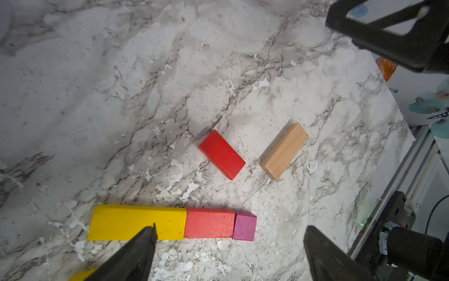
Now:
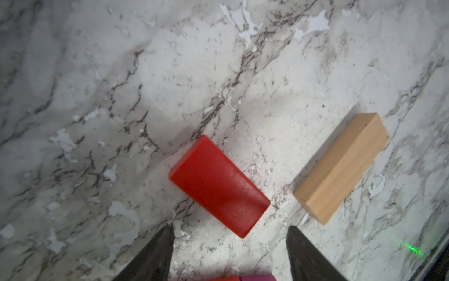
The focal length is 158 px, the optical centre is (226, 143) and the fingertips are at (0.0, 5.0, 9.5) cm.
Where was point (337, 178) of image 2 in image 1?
[280, 154]
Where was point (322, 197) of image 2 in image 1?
[273, 163]
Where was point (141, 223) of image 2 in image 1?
[183, 171]
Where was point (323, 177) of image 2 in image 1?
[273, 153]
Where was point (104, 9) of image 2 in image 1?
[176, 82]
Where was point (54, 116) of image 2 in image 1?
[154, 121]
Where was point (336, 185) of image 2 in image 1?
[280, 157]
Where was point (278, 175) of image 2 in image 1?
[250, 154]
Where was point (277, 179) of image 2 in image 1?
[250, 156]
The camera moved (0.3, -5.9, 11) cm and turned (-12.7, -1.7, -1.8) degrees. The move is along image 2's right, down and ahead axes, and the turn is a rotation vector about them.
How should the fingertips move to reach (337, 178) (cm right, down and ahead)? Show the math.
Match in image 1: (280, 154)
Lens distortion: small
With the camera's turn undone = (280, 154) rotated by (12.7, 1.7, 1.8) degrees = (286, 121)
Shift in y = 121 - 178 = -57 px
Pixels from centre = 121 - 143 = -22 px
Depth = (focal length * move down - pixels from centre * move ahead) / shift = (158 * (-5.9) - (-22) * 11) / (-57) = (-932.2 - (-242)) / (-57) = -690.2 / (-57) = 12.1 cm
Right of the camera: about 8.6 cm
Down from the camera: about 2.5 cm
Offset = (right, down, depth) - fingertips = (8.6, 2.5, 12.1) - (0.0, 5.0, 9.5) = (8.6, -2.5, 2.6) cm
Between the fingers? no
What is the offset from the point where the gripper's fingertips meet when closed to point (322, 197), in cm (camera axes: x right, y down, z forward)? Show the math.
Match in image 1: (273, 163)
Lens distortion: small
With the camera's turn undone = (273, 163) rotated by (12.7, 1.7, 1.8) degrees = (278, 129)
Shift in y = 129 - 197 = -68 px
Pixels from centre = 129 - 143 = -14 px
Depth = (focal length * move down - pixels from centre * move ahead) / shift = (158 * (-5.9) - (-14) * 11) / (-68) = (-932.2 - (-154)) / (-68) = -778.2 / (-68) = 11.4 cm
Right of the camera: about 6.9 cm
Down from the camera: about 3.7 cm
Offset = (right, down, depth) - fingertips = (6.9, 3.7, 11.4) - (0.0, 5.0, 9.5) = (6.9, -1.3, 1.9) cm
Between the fingers? no
